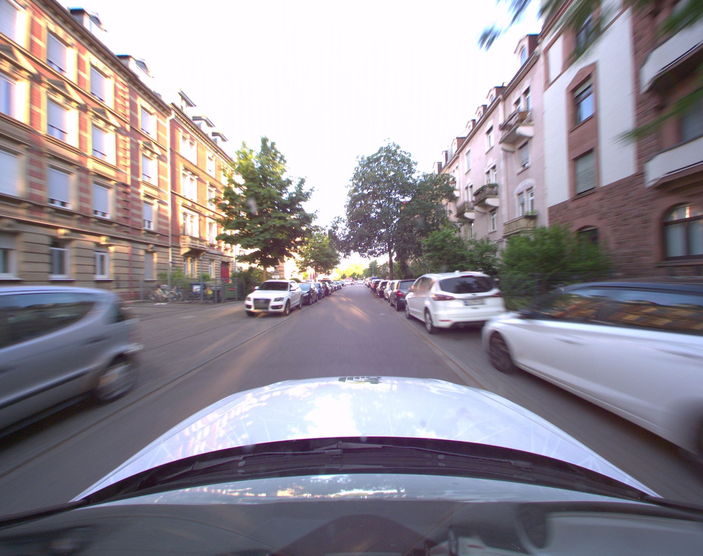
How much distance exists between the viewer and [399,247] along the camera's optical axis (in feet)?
71.9

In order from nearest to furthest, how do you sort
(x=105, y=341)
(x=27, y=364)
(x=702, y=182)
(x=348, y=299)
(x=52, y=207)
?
(x=27, y=364) → (x=105, y=341) → (x=702, y=182) → (x=52, y=207) → (x=348, y=299)

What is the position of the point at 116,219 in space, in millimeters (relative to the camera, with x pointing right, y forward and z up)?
(-15207, 16658, 3548)

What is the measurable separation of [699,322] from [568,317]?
1.18m

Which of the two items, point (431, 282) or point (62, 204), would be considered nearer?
point (431, 282)

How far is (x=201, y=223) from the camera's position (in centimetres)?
2611

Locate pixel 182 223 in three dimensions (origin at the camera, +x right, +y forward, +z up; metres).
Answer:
(-15.55, 23.53, 4.72)

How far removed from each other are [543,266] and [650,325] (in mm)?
10379

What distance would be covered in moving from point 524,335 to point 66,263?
2070cm

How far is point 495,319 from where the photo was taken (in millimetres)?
4357

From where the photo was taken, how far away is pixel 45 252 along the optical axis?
12806 millimetres

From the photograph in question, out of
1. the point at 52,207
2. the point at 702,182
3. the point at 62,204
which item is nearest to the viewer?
the point at 702,182

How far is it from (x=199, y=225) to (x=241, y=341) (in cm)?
2337

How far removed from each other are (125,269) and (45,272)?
174 inches

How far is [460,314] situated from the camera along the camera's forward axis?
6405mm

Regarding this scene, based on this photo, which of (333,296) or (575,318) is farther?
(333,296)

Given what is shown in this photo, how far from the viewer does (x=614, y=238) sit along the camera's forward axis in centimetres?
1187

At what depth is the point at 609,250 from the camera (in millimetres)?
10646

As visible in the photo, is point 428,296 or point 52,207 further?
point 52,207

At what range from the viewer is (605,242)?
35.8ft

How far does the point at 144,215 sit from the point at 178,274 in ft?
15.8

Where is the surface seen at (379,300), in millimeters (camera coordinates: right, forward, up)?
(1785, 20626, -1842)

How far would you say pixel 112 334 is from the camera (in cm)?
355
